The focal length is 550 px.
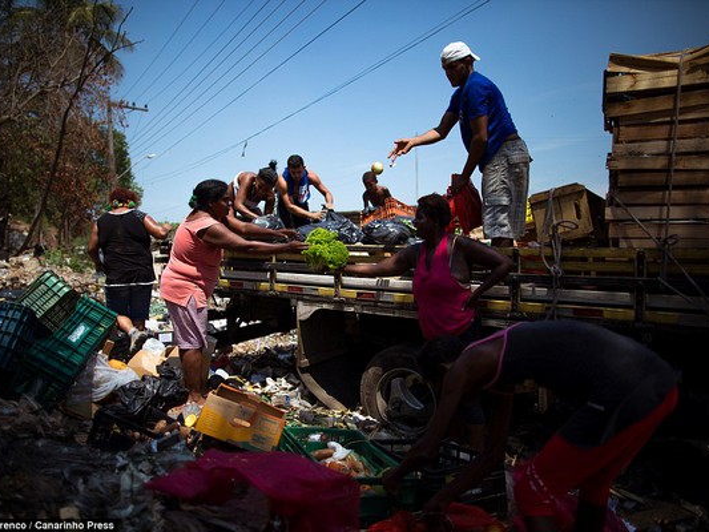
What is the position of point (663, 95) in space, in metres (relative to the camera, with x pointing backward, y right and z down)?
(-4.19, 2.32, -1.29)

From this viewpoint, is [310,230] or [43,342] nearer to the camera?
[43,342]

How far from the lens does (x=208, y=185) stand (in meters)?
4.86

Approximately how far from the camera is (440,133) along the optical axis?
5.29 metres

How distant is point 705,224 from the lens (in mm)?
3905

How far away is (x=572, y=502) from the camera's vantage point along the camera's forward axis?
123 inches

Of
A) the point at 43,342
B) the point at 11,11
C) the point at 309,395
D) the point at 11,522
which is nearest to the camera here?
the point at 11,522

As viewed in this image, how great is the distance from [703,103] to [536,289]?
1.79 metres

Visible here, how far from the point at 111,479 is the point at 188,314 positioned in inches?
84.2

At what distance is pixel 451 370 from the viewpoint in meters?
2.53

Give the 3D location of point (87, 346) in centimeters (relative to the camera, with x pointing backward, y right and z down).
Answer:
(-450, -223, 67)

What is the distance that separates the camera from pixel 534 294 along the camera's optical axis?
418 centimetres

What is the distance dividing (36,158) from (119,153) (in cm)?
1839

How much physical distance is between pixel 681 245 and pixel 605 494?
2133mm

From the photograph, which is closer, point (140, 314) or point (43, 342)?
point (43, 342)

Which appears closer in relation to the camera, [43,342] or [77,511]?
[77,511]

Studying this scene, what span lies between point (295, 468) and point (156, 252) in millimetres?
16931

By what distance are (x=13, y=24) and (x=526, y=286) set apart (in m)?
18.8

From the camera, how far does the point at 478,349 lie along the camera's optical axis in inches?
100

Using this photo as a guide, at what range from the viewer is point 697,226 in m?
3.93

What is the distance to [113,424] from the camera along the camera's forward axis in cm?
399

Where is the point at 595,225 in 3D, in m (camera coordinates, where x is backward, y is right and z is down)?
(-4.63, 2.00, -0.34)

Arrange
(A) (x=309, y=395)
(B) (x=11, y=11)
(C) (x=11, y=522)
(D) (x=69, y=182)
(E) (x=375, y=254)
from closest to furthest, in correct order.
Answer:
1. (C) (x=11, y=522)
2. (E) (x=375, y=254)
3. (A) (x=309, y=395)
4. (B) (x=11, y=11)
5. (D) (x=69, y=182)
